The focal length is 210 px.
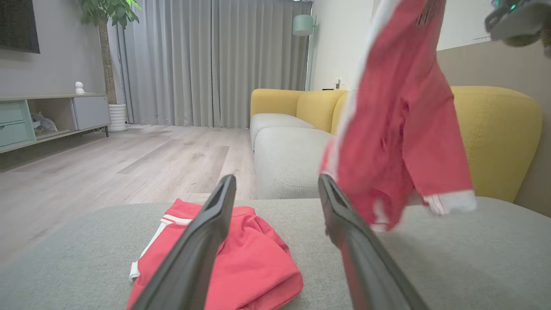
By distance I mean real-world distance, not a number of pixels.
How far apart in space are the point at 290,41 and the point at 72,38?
2828 mm

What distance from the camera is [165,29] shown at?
121.61 inches

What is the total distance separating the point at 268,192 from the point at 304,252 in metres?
0.424

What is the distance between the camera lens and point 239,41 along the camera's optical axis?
10.733ft

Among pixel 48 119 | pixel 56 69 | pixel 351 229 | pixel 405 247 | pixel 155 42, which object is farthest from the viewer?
pixel 155 42

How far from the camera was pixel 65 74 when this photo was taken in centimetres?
215.9

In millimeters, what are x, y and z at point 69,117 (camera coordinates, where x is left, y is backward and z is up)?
(1972, -1931, 448)

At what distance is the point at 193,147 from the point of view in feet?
7.321

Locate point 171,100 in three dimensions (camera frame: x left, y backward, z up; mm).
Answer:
(1686, -3381, 1045)

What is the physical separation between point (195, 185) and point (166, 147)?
1.050 metres

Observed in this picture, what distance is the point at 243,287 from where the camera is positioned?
20.2 cm

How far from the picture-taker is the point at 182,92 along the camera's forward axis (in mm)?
3370

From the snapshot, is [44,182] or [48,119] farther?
[48,119]

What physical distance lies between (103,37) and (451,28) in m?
3.507

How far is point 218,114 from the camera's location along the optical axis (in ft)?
11.624

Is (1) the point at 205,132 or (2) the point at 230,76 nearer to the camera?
(1) the point at 205,132

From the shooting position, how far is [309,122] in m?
2.223

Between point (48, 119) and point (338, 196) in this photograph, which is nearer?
point (338, 196)

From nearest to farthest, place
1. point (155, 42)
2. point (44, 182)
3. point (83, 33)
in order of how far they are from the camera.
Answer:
point (44, 182) < point (83, 33) < point (155, 42)

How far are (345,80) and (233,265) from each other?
7.355 feet

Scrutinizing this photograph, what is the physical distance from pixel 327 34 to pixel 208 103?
2.057 metres

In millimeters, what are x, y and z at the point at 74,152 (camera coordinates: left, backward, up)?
(1820, -1830, 107)

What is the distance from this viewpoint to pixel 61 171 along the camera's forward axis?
56.14 inches
